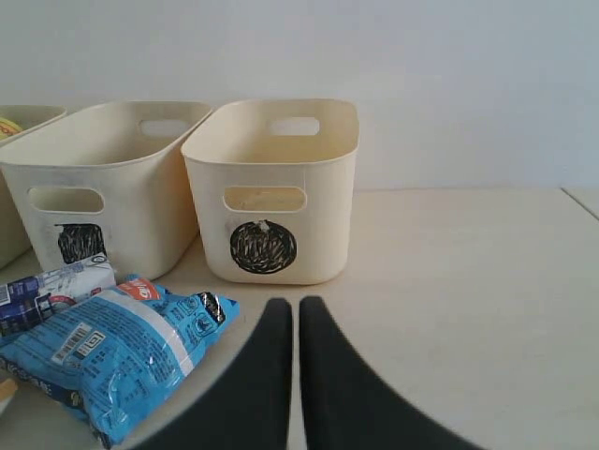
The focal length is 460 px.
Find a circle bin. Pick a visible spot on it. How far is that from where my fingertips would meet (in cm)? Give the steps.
Where the fingertips would meet: pixel (296, 328), depth ≈ 12.0 cm
Circle bin: pixel (248, 216), depth ≈ 44.5 cm
Forward = object depth − fingertip depth = 44.5 − 12.0 = 32.5 cm
Right of the fingertips ≈ -4.7 cm
Down from the fingertips ≈ -2.2 cm
Straight-line distance = √(forward² + right² + down²) = √(32.5² + (-4.7)² + (-2.2)²) = 32.9 cm
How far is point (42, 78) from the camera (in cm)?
63.8
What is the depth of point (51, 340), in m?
0.359
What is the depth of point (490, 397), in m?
0.355
